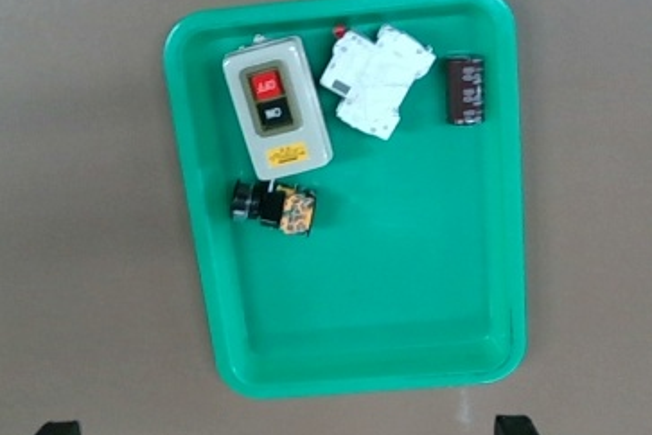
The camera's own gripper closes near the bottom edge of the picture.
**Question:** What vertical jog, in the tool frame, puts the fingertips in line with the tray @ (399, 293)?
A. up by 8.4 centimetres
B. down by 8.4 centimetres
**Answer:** B. down by 8.4 centimetres

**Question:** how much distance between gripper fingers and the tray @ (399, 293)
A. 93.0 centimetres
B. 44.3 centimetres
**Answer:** B. 44.3 centimetres

